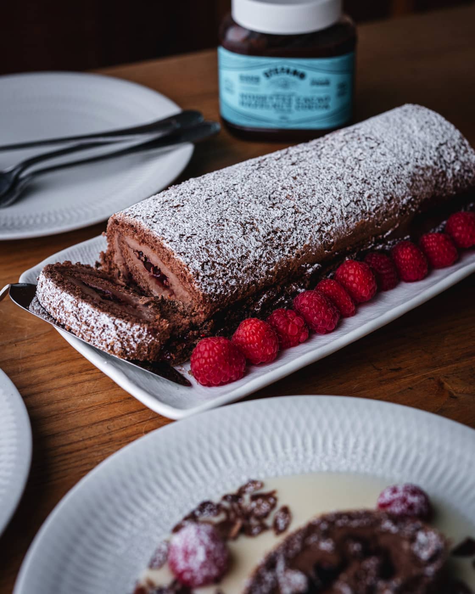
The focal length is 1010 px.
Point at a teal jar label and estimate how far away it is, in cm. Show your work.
Location: (286, 90)
Edge pixels: (219, 88), (352, 93)
Size in the image = √((352 - 219)² + (93 - 88)²) = 133 px
Physical size ≈ 8.2 cm
Distance from the camera = focal length · physical size / size in the image = 1010 · 8.2 / 133 = 62.3 cm
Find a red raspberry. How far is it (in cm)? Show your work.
Location: (197, 555)
Edge pixels: (194, 522), (201, 585)
Size in the image = √((201 - 194)² + (585 - 522)²) = 63 px
Physical size ≈ 2.3 cm
Distance from the camera = focal length · physical size / size in the image = 1010 · 2.3 / 63 = 36.9 cm
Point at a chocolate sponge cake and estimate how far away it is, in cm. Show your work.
Location: (105, 310)
Edge pixels: (38, 278), (164, 340)
Size in the image = √((164 - 38)² + (340 - 278)²) = 140 px
Physical size ≈ 6.6 cm
Distance from the camera = focal length · physical size / size in the image = 1010 · 6.6 / 140 = 47.6 cm
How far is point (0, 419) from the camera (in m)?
0.430
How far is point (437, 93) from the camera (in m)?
0.734
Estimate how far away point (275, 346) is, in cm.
46.3
